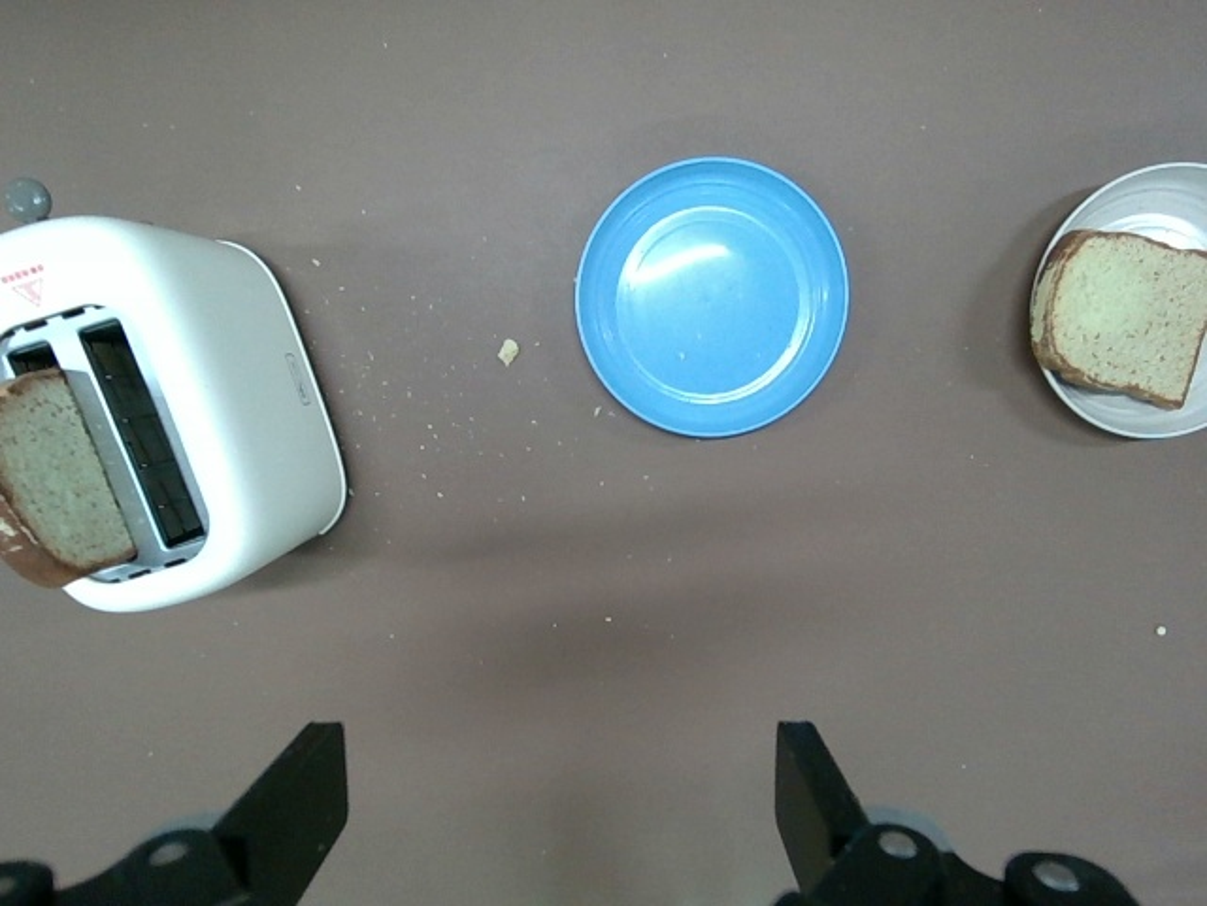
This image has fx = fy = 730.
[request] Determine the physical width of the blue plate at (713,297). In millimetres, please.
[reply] 198 millimetres wide.
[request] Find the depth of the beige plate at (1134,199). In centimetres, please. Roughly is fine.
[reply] Maybe 53 centimetres.
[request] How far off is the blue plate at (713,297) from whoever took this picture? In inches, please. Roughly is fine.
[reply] I'd say 21 inches.
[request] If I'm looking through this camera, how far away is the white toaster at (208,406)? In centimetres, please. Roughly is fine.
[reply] Maybe 41 centimetres.
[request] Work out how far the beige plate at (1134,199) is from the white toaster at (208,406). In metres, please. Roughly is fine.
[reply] Around 0.64 metres.
